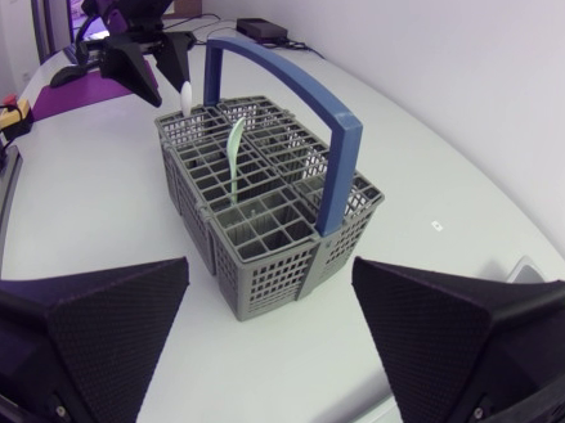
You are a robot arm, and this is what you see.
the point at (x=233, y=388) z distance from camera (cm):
23.1
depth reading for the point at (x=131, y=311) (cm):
6.3
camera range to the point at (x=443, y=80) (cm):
56.4
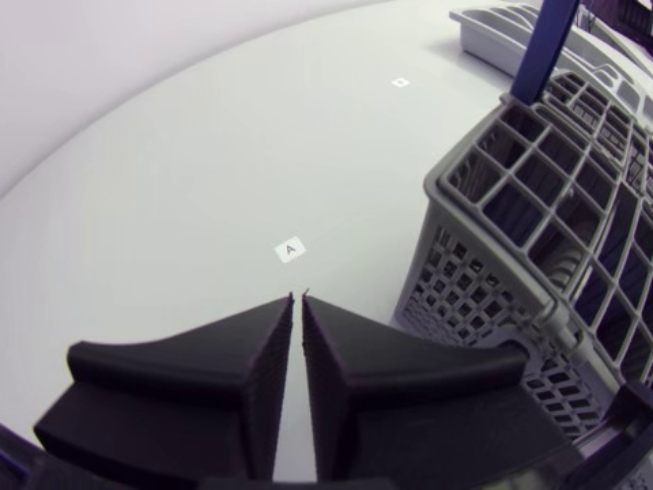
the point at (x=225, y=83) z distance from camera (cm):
33.7
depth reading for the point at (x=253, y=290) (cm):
19.9
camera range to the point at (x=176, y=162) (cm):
27.0
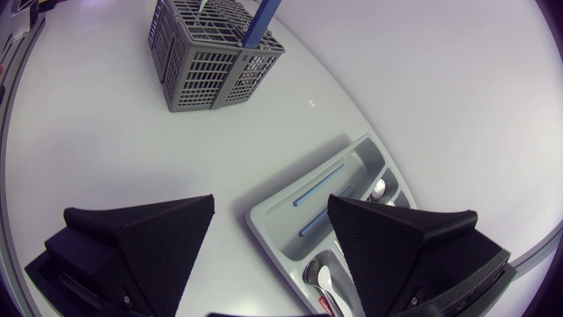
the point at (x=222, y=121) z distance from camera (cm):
29.4
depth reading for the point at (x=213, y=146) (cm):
26.3
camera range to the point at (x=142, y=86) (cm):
24.3
